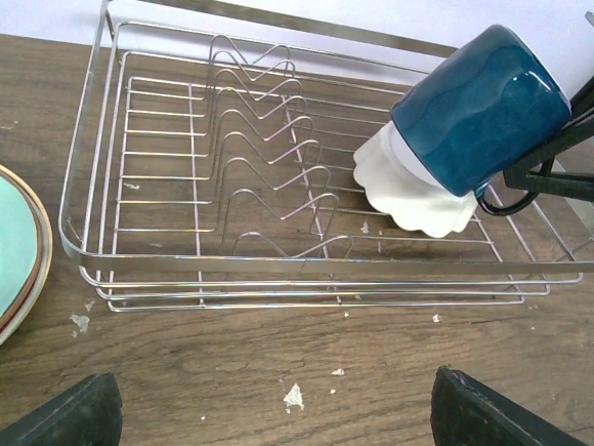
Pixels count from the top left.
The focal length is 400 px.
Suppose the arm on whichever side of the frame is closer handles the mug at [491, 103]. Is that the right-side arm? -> yes
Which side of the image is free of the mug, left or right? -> left
